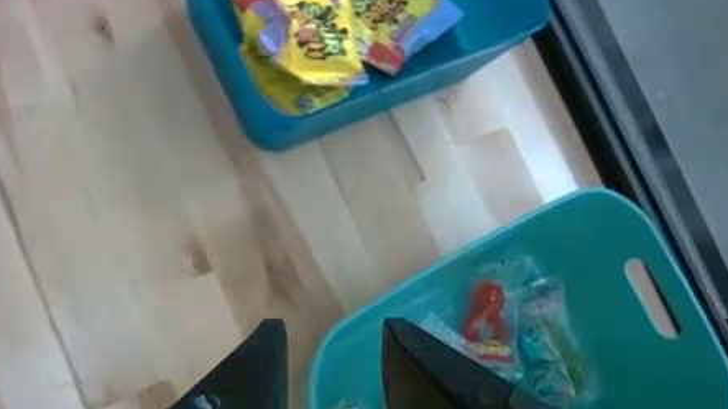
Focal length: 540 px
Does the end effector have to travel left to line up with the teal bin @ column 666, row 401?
no
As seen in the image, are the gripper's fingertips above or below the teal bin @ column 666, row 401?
above
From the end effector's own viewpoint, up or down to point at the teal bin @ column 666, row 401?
down
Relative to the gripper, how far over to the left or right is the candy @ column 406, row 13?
right 6.0 cm
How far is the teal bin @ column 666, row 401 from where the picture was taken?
28.7 cm
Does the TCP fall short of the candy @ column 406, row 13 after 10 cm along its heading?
yes
